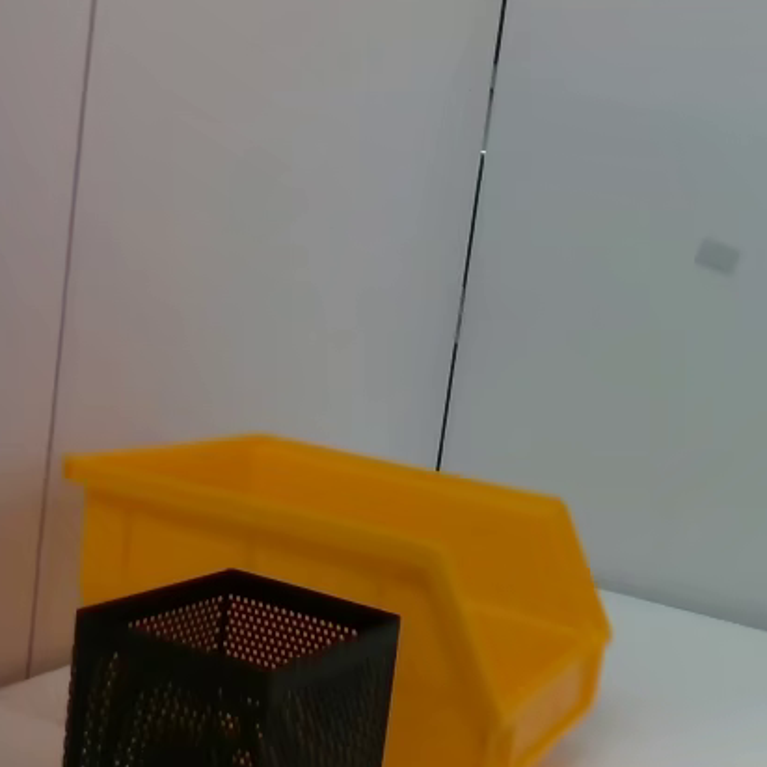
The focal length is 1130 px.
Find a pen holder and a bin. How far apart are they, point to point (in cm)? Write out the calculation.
Pen holder: at (229, 699), depth: about 31.2 cm
Bin: at (479, 566), depth: about 56.0 cm
Difference in the image plane: about 6.0 cm
Depth difference = 56.0 - 31.2 = 24.8 cm
Straight-line distance = sqrt(difference in the image plane^2 + depth difference^2) = sqrt(6.0^2 + 24.8^2) = 25.5 cm
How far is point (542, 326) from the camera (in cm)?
87.7
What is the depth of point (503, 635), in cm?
55.1
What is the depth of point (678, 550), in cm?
85.4
